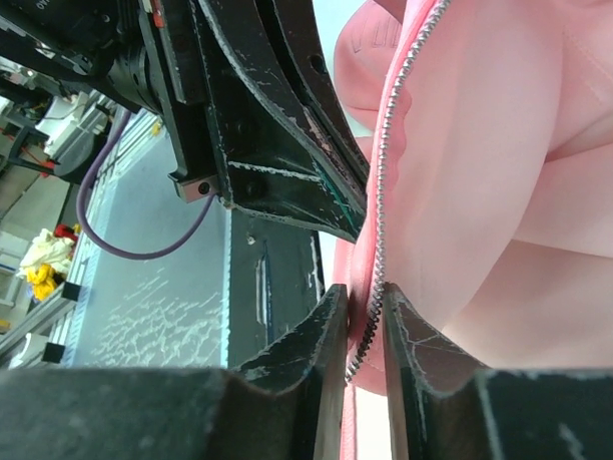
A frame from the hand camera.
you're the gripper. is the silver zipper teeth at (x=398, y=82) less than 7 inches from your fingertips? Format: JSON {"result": true}
